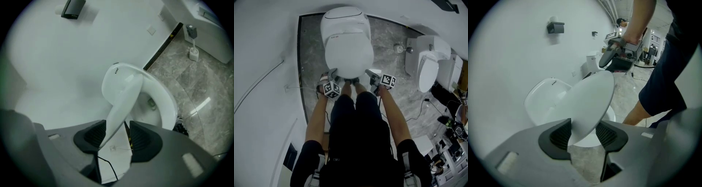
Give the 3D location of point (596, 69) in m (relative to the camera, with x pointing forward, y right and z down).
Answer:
(0.933, 0.215, -0.414)

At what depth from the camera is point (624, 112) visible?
716 mm

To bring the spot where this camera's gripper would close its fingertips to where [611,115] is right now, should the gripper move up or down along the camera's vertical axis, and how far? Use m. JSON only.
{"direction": "down", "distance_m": 0.100}

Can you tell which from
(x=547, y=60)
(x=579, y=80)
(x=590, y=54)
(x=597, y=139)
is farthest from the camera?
(x=579, y=80)

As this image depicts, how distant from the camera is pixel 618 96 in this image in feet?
3.120

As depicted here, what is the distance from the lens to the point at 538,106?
11.94 inches

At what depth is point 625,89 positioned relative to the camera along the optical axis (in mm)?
1042

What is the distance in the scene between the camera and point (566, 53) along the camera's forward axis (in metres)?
0.698

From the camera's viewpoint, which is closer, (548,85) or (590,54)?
(548,85)

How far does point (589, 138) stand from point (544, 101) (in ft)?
1.254

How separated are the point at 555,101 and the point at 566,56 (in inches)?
26.45

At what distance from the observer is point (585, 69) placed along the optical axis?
1.262 meters

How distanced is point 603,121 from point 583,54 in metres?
1.272

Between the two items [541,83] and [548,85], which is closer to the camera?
[541,83]

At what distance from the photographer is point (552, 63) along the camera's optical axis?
1.898 feet

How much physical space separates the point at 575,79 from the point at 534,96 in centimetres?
84.1

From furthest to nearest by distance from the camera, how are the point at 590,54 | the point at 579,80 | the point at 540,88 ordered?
the point at 579,80, the point at 590,54, the point at 540,88

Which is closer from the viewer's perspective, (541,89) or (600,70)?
(541,89)

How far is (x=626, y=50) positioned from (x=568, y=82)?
902mm

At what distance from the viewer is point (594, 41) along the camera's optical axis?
115.7cm

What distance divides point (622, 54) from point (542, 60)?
2.315 ft

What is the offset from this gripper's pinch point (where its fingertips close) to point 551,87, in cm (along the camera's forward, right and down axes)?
(28.9, -27.0, -9.7)

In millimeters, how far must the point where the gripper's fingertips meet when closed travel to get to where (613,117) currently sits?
300

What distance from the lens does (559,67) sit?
68.3 cm

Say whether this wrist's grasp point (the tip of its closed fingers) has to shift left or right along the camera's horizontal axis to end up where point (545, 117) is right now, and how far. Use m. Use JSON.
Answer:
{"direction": "left", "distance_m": 0.280}

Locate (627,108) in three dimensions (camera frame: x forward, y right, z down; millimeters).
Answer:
(751, 714, 265)

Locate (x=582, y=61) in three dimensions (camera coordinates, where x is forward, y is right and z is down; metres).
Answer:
(1.069, -0.040, -0.664)
